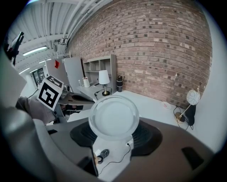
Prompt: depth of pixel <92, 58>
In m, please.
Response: 1.08 m

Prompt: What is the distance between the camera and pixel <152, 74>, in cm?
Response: 58 cm

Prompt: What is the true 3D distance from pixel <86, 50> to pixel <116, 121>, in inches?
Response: 66 in

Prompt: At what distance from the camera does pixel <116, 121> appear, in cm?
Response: 6 cm

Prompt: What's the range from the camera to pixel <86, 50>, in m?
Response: 1.10 m

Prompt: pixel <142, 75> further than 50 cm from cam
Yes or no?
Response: Yes

